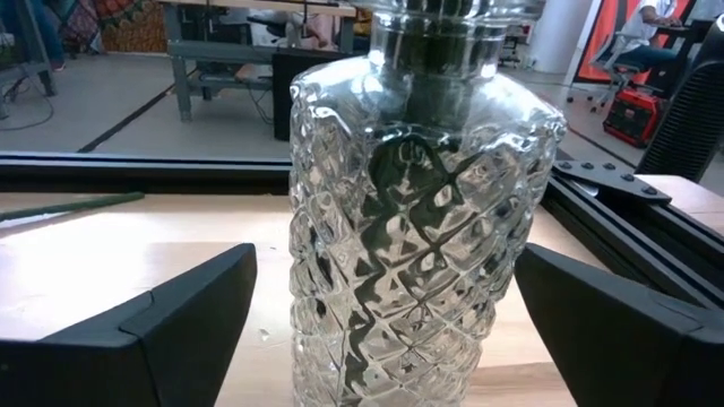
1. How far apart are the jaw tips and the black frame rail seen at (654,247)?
0.188 m
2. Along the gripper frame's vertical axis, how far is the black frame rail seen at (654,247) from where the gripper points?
0.044 m down
